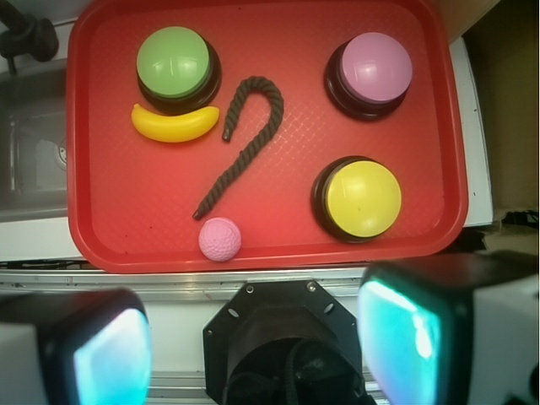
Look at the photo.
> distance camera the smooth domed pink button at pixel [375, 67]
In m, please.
Approximately 0.267 m.
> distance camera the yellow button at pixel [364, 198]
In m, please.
Approximately 0.259 m.
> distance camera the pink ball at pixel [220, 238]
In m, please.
Approximately 0.257 m.
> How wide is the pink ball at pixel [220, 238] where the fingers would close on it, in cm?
Approximately 4.0 cm.
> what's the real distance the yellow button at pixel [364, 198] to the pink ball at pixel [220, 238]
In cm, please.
Approximately 13.9 cm.
